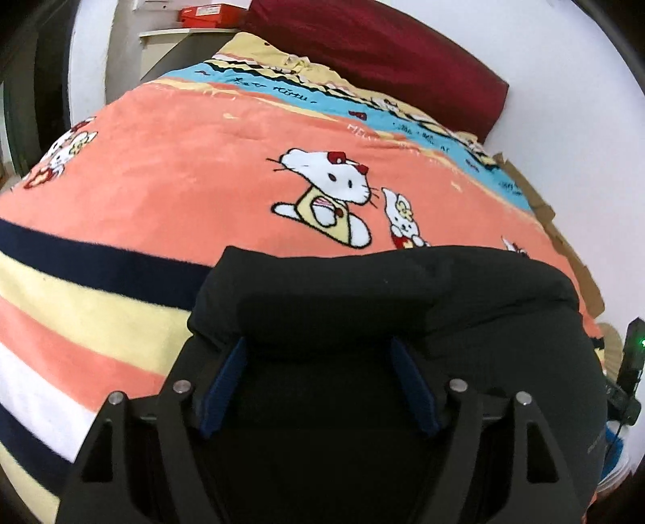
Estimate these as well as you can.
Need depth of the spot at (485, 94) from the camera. 87.5 cm
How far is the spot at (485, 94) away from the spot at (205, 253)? 158.2 cm
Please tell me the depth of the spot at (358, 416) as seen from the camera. 8.9 cm
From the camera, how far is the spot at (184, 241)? 16.6 cm
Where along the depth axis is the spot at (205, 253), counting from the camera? 16.8 cm
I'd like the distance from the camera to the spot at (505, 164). 97.7 cm
